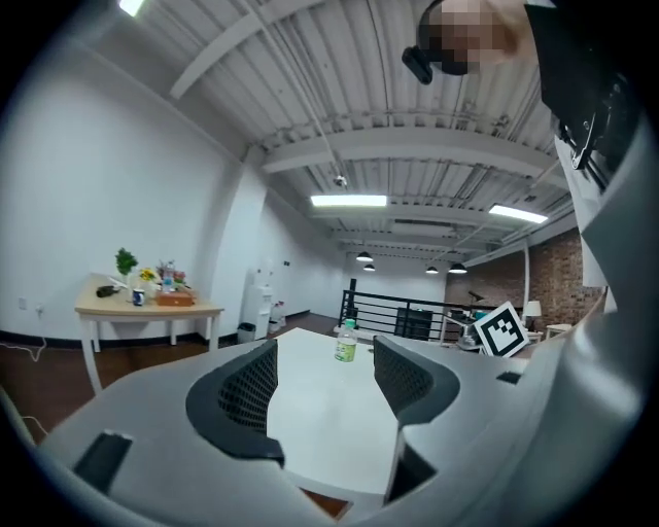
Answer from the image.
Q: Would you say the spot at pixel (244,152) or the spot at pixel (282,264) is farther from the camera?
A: the spot at pixel (282,264)
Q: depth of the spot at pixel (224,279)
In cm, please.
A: 190 centimeters
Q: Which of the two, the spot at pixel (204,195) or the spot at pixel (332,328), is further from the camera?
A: the spot at pixel (332,328)
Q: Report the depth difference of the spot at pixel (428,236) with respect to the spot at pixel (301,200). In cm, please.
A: 79 centimeters
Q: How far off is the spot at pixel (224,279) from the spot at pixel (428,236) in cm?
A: 556 centimeters
